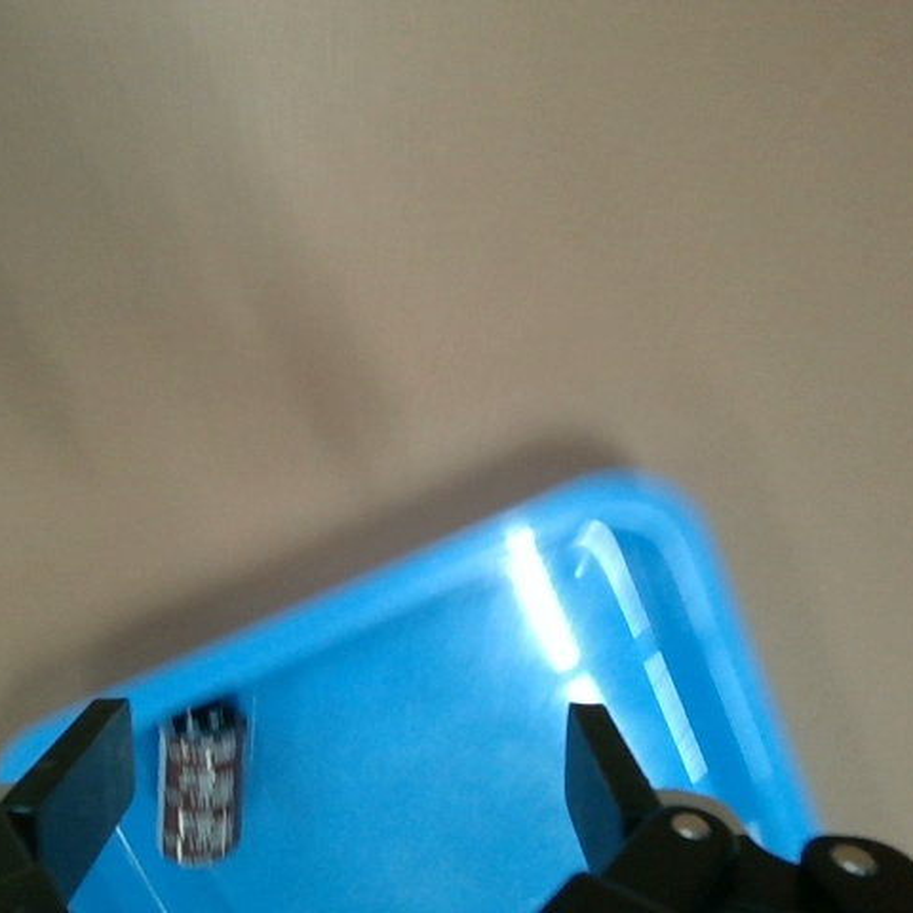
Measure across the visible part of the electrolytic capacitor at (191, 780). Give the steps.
True size ≈ 2.9 cm
Edges: (159, 779), (244, 782)
Apparent size = √((244 − 159)² + (782 − 779)²) = 85 px
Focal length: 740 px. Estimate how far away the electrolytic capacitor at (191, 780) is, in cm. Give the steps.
Depth = focal length × true size ÷ apparent size = 740 × 2.9 ÷ 85 = 25.2 cm
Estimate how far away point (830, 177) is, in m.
0.26
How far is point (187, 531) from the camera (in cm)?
26.3
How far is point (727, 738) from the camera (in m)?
0.27
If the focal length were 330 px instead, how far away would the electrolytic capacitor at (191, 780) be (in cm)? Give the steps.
Depth = focal length × true size ÷ apparent size = 330 × 2.9 ÷ 85 = 11.3 cm
